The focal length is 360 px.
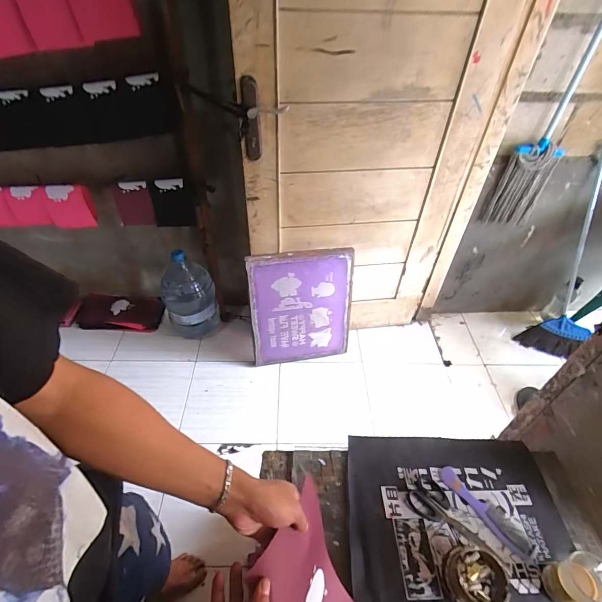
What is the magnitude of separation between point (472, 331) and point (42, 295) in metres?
1.943

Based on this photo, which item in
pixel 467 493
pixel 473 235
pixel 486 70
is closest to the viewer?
pixel 467 493

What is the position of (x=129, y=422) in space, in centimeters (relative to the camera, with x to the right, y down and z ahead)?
(-17.4, 12.3, 36.2)

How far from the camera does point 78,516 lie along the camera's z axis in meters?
0.303

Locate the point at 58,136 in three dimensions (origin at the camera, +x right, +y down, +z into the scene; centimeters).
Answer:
(-82.5, -55.8, 120.9)

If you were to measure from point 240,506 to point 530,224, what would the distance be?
1641mm

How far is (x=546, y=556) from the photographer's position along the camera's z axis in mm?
651

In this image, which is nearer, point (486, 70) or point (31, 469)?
point (31, 469)

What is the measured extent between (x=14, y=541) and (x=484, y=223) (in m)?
1.698

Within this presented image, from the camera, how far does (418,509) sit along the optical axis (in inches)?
27.40

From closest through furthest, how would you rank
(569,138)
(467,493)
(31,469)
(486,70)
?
1. (31,469)
2. (467,493)
3. (486,70)
4. (569,138)

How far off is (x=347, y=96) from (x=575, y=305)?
1.575 meters

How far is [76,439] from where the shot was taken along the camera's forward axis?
34.2 cm

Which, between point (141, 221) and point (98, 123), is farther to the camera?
point (141, 221)

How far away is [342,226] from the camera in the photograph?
1.402 meters

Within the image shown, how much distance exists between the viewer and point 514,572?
2.067 feet

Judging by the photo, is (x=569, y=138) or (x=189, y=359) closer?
(x=569, y=138)

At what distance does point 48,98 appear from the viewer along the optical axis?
1.129 meters

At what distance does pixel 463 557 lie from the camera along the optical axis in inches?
24.49

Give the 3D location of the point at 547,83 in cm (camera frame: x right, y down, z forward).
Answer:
(78.3, -69.1, 113.2)

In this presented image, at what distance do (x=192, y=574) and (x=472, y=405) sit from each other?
4.217 feet

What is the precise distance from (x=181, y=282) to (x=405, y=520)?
4.228 ft

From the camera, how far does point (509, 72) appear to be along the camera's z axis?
1.015 meters
